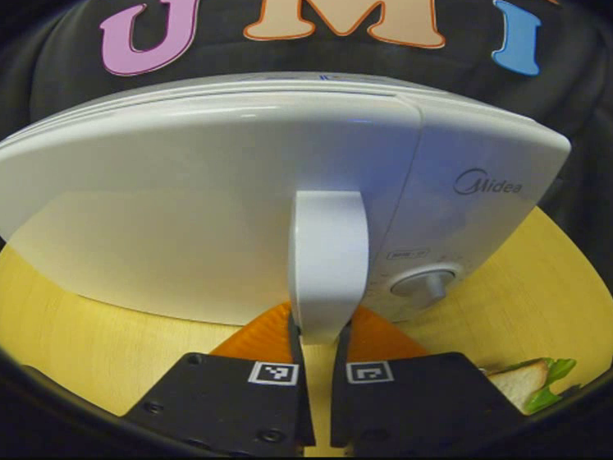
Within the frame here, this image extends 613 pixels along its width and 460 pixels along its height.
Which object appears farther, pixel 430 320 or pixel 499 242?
pixel 430 320

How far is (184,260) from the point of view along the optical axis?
4.98 inches

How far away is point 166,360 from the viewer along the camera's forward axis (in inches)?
7.72

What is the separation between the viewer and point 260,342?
0.10 metres

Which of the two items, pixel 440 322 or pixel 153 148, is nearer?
pixel 153 148

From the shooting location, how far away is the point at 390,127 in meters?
0.07

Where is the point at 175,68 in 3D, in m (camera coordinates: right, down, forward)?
(-0.259, -0.341, 0.362)

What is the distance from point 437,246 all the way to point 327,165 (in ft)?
0.24

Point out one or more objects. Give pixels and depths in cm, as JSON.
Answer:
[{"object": "dial", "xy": [423, 284], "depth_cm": 13.4}, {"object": "microwave", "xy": [255, 181], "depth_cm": 8.5}]

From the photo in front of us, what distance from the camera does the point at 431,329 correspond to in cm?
23.8

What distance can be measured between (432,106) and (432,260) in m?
0.09

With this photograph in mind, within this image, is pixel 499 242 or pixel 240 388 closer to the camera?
pixel 240 388

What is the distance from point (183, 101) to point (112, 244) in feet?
0.34

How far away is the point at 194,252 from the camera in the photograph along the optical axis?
119mm

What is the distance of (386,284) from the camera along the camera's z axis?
0.458 feet

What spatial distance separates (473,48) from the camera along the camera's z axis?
309 mm

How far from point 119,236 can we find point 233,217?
7.3 cm

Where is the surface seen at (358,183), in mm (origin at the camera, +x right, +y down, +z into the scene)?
(17, -17, 84)
